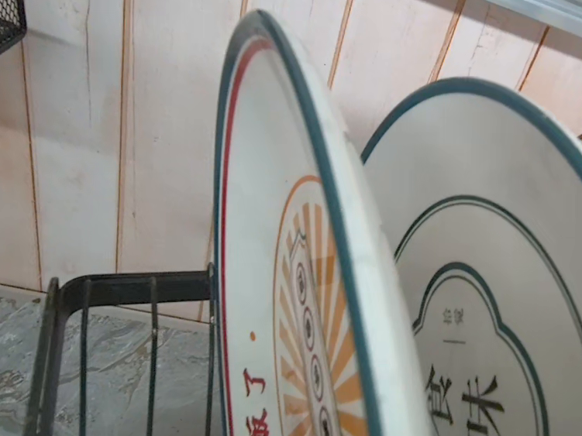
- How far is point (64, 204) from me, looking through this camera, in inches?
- 19.8 inches
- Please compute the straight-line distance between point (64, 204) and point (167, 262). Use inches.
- 3.6 inches
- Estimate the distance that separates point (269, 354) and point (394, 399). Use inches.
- 6.4 inches
